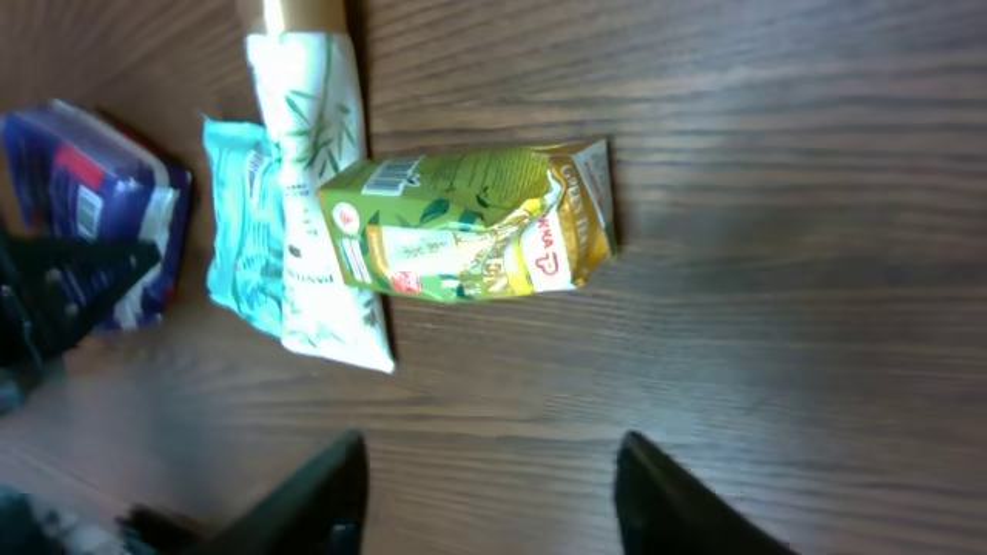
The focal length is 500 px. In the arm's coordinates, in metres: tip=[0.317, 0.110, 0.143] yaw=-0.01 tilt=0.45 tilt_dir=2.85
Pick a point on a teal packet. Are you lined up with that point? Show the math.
Teal packet: at (244, 279)
Spot straight below the gripper: (632, 260)
Gap right in the picture ~ -0.224 m
Gap up in the picture ~ -0.034 m
Picture right, in the arm's axes = (cos(yaw), sin(yaw)) = (cos(-0.01), sin(-0.01)) = (1.000, -0.010)
Picture up, in the arm's axes = (-sin(yaw), cos(yaw)) = (0.010, 1.000)
Move = gap right * picture right + gap up * picture up = -0.224 * (1.000, -0.010) + (-0.034) * (0.010, 1.000) = (-0.224, -0.032) m
Goal = tip + move = (0.317, 0.110) + (-0.224, -0.032) = (0.093, 0.078) m
Length of the move = sqrt((-0.224)**2 + (-0.032)**2) = 0.226 m
Lined up (within 0.02 m)? 0.226 >= 0.02, so no
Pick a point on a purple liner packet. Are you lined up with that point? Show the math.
Purple liner packet: at (101, 191)
Spot straight below the gripper: (632, 260)
Gap right in the picture ~ -0.303 m
Gap up in the picture ~ 0.018 m
Picture right, in the arm's axes = (cos(yaw), sin(yaw)) = (cos(-0.01), sin(-0.01)) = (1.000, -0.010)
Picture up, in the arm's axes = (-sin(yaw), cos(yaw)) = (0.010, 1.000)
Move = gap right * picture right + gap up * picture up = -0.303 * (1.000, -0.010) + 0.018 * (0.010, 1.000) = (-0.303, 0.021) m
Goal = tip + move = (0.317, 0.110) + (-0.303, 0.021) = (0.014, 0.131) m
Length of the move = sqrt((-0.303)**2 + 0.021**2) = 0.304 m
Lined up (within 0.02 m)? 0.304 >= 0.02, so no
